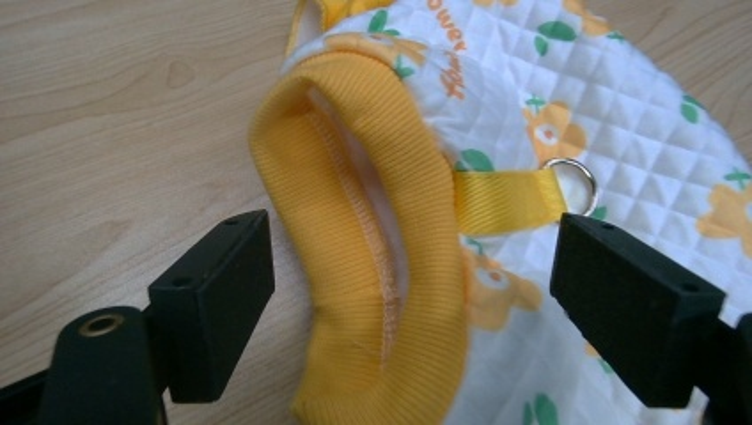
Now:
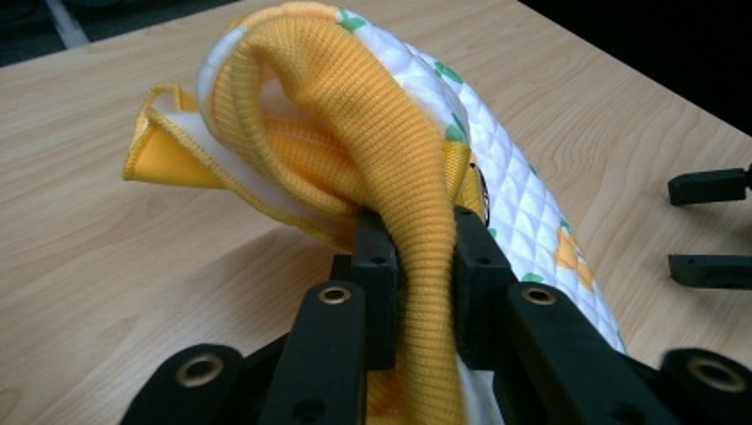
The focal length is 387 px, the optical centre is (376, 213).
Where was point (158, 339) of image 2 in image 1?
[154, 258]
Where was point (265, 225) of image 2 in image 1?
hidden
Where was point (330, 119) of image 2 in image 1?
moved
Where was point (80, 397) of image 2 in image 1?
[35, 320]
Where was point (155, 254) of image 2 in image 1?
[168, 138]
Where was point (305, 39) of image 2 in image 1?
moved
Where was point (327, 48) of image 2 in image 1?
moved
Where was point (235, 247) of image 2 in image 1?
hidden
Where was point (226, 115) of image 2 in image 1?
moved
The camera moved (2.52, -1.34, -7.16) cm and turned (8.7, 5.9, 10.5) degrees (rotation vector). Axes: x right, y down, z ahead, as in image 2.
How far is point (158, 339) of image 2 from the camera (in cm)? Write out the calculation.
Match in image 1: (154, 258)
Lens distortion: small
Corrected for the turn = (154, 258) rotated by (-8.7, -5.9, -10.5) degrees = (107, 373)
Parallax in x = 107 − 158 = -51 px
Pixels from centre = 107 − 376 = -269 px
Depth = (focal length × move right − pixels from centre × move ahead) / parallax = (387 × 2.52 − (-269) × (-7.16)) / (-51) = (975.24 − 1926.04) / (-51) = -950.8 / (-51) = 18.6 cm
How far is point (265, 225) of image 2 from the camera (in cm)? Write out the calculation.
Match in image 1: hidden, so can't triangulate
Depth by eye ≈ 23.2 cm
